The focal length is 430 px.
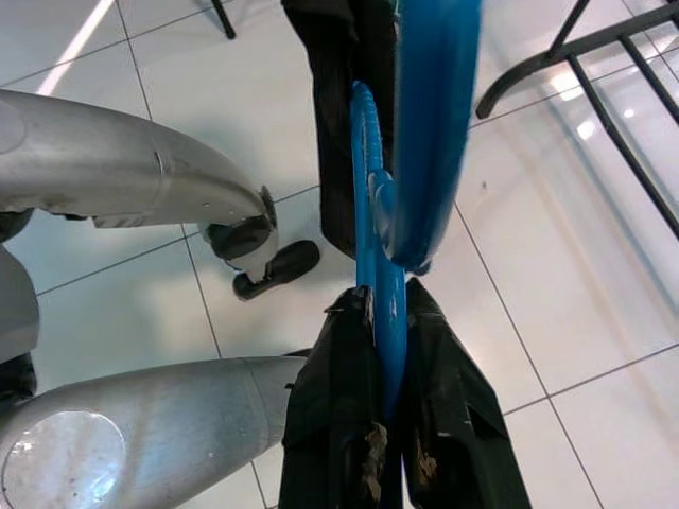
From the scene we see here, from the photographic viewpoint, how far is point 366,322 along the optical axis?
80 millimetres

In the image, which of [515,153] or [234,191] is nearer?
[234,191]

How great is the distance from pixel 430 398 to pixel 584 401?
31.96 inches

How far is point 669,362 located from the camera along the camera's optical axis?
2.383ft

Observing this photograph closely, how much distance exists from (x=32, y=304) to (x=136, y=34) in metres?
0.933

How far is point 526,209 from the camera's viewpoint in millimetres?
827

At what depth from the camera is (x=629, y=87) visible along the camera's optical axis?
0.867 m

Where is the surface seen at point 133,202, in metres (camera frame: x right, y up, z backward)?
(-0.163, 0.037, -0.334)

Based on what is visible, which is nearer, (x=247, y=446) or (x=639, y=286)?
(x=247, y=446)

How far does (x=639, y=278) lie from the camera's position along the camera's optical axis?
76.7 centimetres

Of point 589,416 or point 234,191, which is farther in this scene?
point 589,416

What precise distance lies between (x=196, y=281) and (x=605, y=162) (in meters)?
0.827

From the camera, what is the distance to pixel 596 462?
2.305 ft

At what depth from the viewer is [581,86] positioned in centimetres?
83.8

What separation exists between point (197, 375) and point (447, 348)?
9.87 inches

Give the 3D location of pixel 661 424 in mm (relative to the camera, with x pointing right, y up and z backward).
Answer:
(529, -290, -704)

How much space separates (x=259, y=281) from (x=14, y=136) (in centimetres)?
51.1

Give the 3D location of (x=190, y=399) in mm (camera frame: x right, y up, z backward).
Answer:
(-95, -94, -268)

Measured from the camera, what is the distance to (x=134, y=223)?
1.198 ft

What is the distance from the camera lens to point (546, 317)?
2.530 ft

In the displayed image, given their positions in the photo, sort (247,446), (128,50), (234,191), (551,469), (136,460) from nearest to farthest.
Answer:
(136,460) → (247,446) → (234,191) → (551,469) → (128,50)

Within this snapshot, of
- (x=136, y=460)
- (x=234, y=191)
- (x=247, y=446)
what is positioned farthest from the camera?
(x=234, y=191)

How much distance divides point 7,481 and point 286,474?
216mm
